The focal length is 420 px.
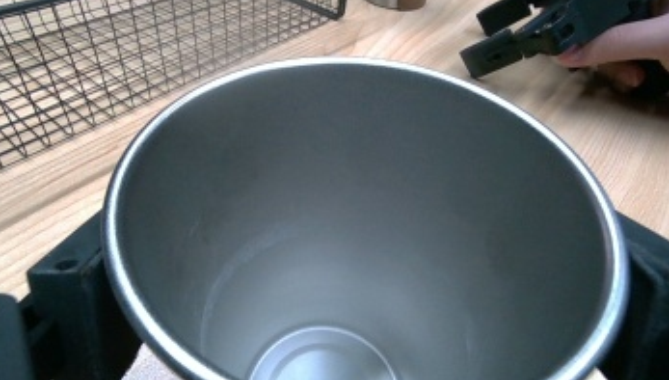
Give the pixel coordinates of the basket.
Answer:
(93,47)

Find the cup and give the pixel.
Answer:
[361, 238]

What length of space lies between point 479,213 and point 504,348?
2.8 centimetres

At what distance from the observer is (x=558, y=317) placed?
0.07m

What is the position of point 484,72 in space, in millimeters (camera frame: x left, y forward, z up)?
(-114, 322, 90)

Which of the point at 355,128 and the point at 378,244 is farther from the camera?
the point at 378,244

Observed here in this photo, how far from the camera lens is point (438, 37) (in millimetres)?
379

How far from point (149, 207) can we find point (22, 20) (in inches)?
14.70

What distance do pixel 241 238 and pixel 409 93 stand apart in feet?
0.17

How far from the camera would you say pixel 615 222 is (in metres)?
0.07

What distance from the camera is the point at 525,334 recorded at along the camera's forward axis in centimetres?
7.7

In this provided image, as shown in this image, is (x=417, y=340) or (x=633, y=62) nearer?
(x=417, y=340)

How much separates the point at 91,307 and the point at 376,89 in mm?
69

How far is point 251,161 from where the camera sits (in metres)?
0.10

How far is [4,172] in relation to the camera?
8.28 inches

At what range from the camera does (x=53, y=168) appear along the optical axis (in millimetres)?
216

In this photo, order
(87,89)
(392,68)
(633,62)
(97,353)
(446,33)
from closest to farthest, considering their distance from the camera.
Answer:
(97,353) → (392,68) → (87,89) → (633,62) → (446,33)

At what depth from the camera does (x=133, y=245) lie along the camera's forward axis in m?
0.06

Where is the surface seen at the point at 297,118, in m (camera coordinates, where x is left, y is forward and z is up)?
(0.008, 0.094, 0.016)
